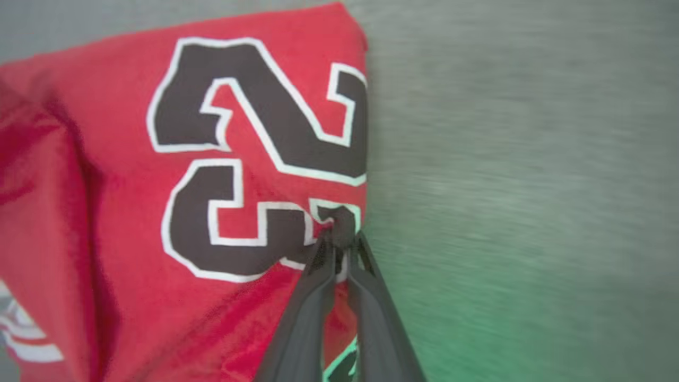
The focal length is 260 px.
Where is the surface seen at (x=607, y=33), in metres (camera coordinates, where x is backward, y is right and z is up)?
(-0.100, 0.112, 0.065)

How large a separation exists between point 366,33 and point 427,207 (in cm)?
8.5

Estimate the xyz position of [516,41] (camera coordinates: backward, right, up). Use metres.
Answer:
(-0.107, 0.076, 0.063)

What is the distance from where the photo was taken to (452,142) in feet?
0.347

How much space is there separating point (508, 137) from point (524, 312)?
0.216ft

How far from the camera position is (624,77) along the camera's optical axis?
0.316ft

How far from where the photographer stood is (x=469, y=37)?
0.364 ft

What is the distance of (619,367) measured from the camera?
8.4 centimetres

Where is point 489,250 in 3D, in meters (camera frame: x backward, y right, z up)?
(-0.098, 0.057, -0.023)

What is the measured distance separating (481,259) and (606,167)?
58 mm

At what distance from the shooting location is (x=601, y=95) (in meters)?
0.097

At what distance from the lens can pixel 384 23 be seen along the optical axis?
120mm

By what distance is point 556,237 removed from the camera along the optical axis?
0.308 feet

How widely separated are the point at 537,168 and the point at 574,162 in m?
0.014

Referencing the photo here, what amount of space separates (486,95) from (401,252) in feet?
0.239

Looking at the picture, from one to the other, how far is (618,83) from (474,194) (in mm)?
72

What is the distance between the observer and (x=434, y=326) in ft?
0.323

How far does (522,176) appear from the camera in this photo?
99 millimetres
